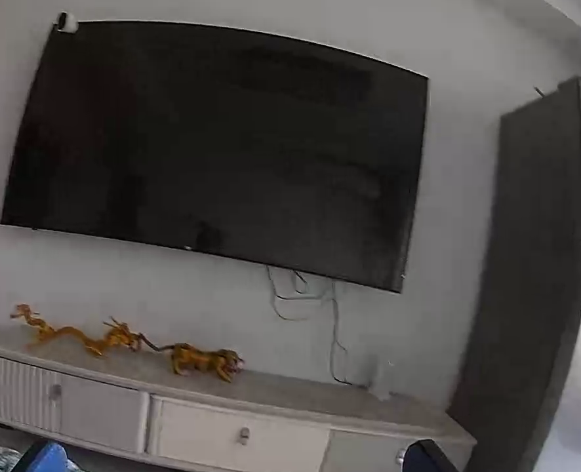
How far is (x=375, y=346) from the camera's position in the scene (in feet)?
5.026

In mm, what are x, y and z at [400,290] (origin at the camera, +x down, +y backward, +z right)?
(192, -1476, 415)

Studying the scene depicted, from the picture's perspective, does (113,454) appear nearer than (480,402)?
Yes

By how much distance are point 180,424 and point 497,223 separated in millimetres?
1482

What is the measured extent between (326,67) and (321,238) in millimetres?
673

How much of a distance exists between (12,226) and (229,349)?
102.2cm

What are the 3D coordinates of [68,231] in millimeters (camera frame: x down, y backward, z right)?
(-50, -1337, -809)

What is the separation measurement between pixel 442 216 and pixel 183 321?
3.654 feet

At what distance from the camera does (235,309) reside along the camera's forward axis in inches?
57.55

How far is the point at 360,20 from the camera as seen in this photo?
1.591m

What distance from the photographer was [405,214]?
1.487 m

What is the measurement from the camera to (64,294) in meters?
1.354

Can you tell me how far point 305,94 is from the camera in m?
1.467

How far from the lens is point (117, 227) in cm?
136.3

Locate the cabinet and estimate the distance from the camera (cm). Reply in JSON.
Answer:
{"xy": [229, 429], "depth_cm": 116.2}

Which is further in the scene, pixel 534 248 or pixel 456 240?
pixel 456 240

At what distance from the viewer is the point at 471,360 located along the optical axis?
1.528m
